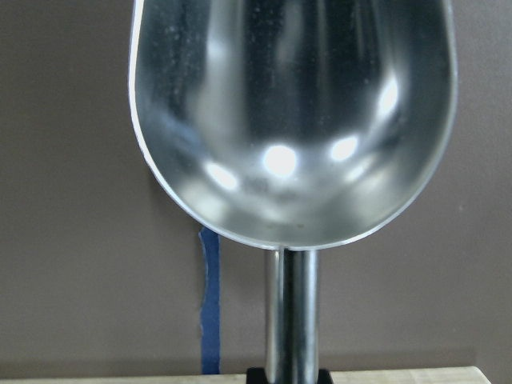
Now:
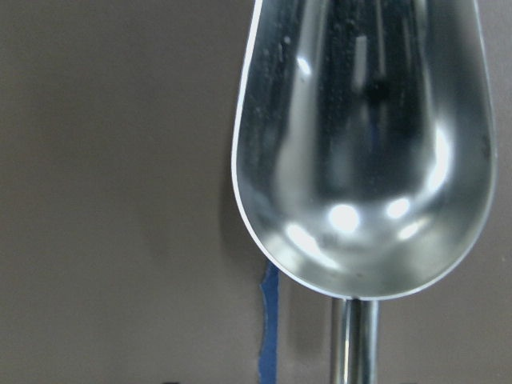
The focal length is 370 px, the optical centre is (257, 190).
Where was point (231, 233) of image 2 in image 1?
hidden
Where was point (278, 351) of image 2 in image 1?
[220, 303]
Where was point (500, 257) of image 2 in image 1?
[457, 206]
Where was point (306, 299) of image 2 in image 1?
[248, 249]
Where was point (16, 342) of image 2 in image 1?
out of view
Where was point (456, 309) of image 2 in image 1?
[409, 261]
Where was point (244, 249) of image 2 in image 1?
hidden
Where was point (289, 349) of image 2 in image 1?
[232, 301]
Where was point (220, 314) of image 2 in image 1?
[157, 263]
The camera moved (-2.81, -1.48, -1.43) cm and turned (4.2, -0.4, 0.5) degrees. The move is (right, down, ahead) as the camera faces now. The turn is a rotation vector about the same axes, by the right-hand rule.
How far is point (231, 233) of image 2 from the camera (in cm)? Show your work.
Match in image 1: hidden, so can't triangulate
Depth by eye ≈ 18.3 cm
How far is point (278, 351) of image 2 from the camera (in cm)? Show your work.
Match in image 1: (220, 303)
Lens distortion: small
Without the rotation = (220, 303) rotated by (-4.2, 0.4, -0.5) degrees = (223, 334)
Shift in x = 223 − 278 = -55 px
Pixels from centre = 223 − 257 = -34 px
Depth = (focal length × move right − pixels from centre × move ahead) ÷ shift = (370 × (-2.81) − (-34) × (-1.43)) ÷ (-55) = (-1039.7 − 48.62) ÷ (-55) = -1088.32 ÷ (-55) = 19.8 cm
